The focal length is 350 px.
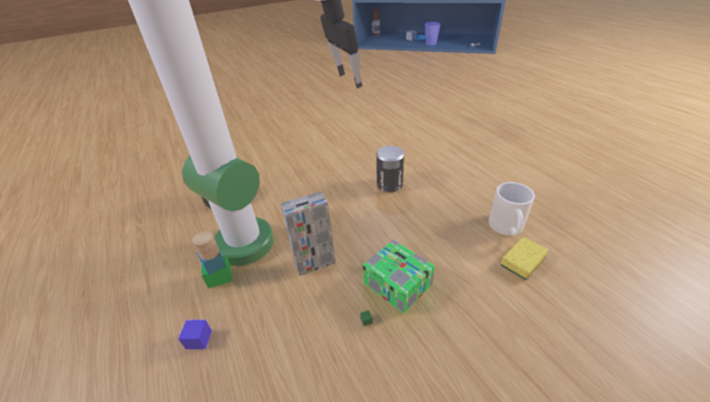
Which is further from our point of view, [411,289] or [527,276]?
[527,276]

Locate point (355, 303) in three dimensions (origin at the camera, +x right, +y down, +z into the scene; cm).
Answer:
(0.0, 20.4, 69.8)

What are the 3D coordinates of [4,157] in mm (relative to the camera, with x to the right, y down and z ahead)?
(-1225, -152, 1231)

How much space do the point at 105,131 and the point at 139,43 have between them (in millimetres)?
1333

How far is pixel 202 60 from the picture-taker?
0.559 metres

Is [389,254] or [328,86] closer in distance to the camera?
[389,254]

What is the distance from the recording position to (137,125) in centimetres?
137.5

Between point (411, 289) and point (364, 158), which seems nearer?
point (411, 289)

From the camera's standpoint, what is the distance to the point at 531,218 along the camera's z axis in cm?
85.7

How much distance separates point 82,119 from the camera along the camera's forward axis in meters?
1.445

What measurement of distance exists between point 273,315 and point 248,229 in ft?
0.651

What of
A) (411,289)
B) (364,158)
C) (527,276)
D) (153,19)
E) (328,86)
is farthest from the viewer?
(328,86)

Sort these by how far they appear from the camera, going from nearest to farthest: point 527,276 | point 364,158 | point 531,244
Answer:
point 527,276 < point 531,244 < point 364,158

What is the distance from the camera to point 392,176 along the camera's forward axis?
92.4 centimetres

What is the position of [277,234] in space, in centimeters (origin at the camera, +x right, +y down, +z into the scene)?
(-18.9, 8.2, 86.0)

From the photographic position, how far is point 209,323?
680 millimetres

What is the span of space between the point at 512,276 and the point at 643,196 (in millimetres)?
477

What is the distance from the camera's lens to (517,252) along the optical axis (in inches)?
29.25

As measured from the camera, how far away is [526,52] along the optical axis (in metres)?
1.804

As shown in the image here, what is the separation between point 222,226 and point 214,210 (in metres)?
0.044

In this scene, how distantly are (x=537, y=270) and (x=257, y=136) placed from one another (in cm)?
96.8

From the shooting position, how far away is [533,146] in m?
1.108

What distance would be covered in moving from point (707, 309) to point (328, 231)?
72.3 centimetres
